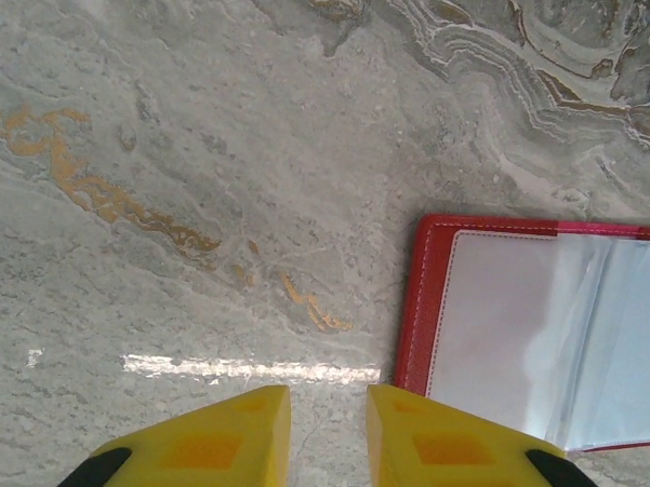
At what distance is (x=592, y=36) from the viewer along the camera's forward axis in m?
0.15

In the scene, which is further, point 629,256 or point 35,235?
point 629,256

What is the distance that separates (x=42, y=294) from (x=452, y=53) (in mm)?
144

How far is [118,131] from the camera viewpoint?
0.12 m

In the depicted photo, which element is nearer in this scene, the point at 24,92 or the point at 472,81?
the point at 24,92

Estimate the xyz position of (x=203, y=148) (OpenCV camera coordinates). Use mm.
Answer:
(-35, -28, 123)

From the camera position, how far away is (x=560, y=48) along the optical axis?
0.483 ft

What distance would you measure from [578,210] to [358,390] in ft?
0.36

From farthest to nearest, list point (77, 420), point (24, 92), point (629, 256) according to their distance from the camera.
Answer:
point (629, 256), point (77, 420), point (24, 92)

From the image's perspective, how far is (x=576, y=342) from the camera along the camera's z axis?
6.65 inches

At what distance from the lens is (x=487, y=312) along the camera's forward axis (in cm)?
16.2

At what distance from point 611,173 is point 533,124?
0.04 meters

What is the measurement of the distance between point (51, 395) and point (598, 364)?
0.20m

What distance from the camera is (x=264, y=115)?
12.5cm

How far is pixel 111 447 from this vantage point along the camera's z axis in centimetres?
6.3

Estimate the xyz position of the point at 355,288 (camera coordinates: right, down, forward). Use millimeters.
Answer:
(10, 16, 146)

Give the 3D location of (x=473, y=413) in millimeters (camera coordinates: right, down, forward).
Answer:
(59, 67, 166)

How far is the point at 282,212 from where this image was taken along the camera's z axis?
0.13 meters

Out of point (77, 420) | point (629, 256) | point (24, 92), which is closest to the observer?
point (24, 92)

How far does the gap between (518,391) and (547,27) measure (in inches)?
5.29

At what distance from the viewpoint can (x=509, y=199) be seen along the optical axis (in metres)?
0.15

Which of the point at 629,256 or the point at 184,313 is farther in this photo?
the point at 629,256

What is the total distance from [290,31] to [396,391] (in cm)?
10.1
